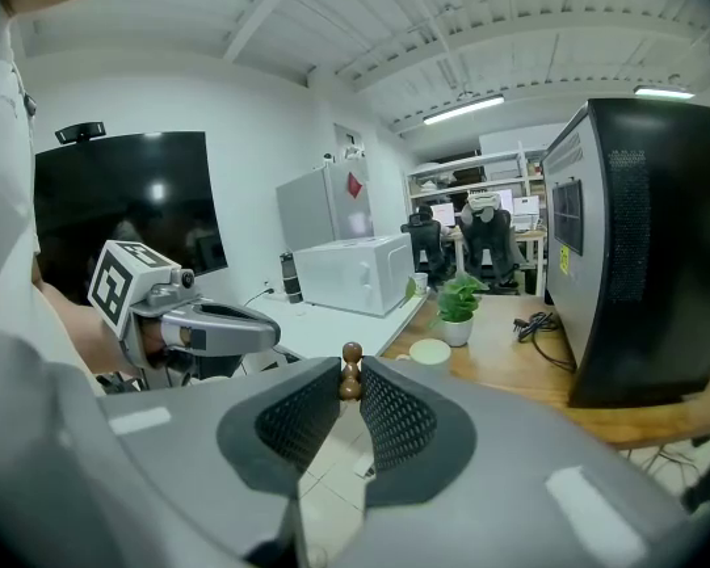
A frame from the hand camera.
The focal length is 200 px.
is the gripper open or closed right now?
it's mostly closed, with its jaws pinching a small brown object.
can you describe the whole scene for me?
it's a wide fisheye view of a white-walled room with a big dark screen on the left, a white box-shaped appliance on a white table, and a wooden table with a potted plant and a large black and grey machine. in the foreground a grey gripper pinches a small brown rounded object, and another gripper with a black and white marker cube is on the left. desks, office chairs and shelves are at the back.
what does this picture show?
a gripper holds a small brown rounded object in a white office or lab, with a second gripper off to the left and a wooden table ahead.
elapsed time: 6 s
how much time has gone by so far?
6 seconds have gone by.
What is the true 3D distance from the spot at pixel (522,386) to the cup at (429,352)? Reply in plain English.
Straight line: 22.1 cm.
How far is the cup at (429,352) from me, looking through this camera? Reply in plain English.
Depth: 37.8 cm.
